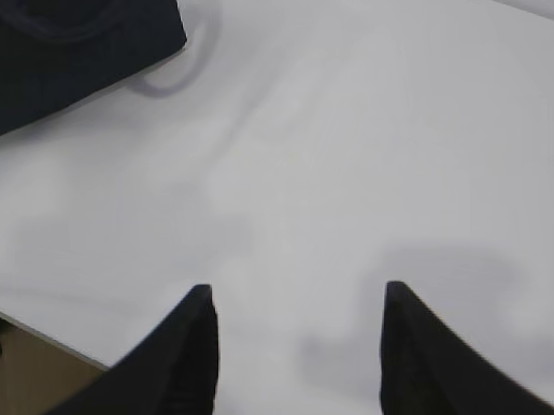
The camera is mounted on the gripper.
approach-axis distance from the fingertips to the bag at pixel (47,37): 31 centimeters
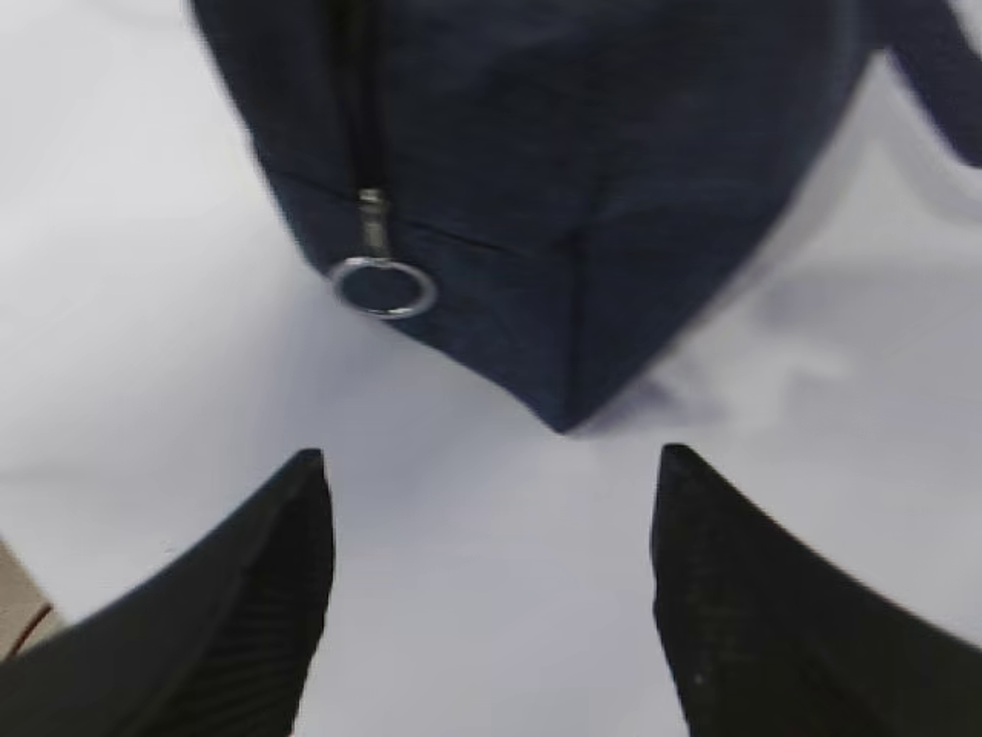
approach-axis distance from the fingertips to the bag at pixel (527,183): 6 centimeters
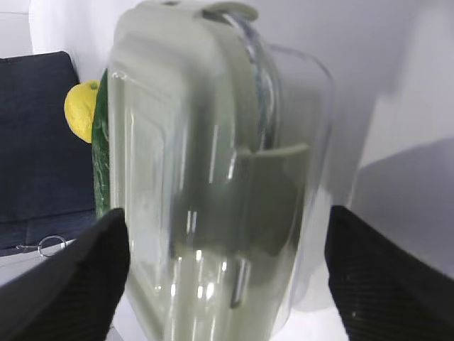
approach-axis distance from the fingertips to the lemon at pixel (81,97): 22 centimeters
